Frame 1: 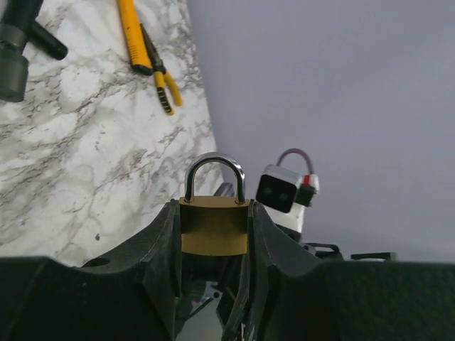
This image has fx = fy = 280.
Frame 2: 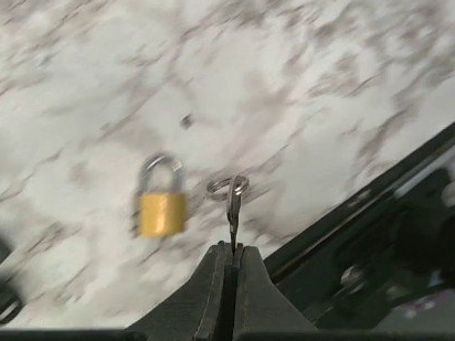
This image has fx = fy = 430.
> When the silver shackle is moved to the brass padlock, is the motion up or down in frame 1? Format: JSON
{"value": "down"}
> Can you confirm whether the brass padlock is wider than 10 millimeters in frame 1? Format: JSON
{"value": true}
